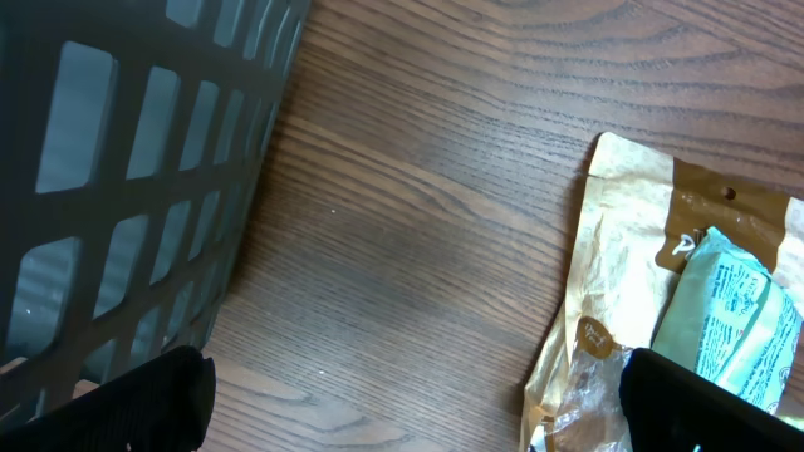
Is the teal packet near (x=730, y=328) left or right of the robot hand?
For the teal packet near (x=730, y=328), it's right.
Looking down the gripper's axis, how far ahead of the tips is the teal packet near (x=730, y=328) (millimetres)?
82 mm.
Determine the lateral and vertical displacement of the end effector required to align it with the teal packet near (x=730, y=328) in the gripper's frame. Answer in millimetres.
Move 157 mm to the right and 56 mm down.
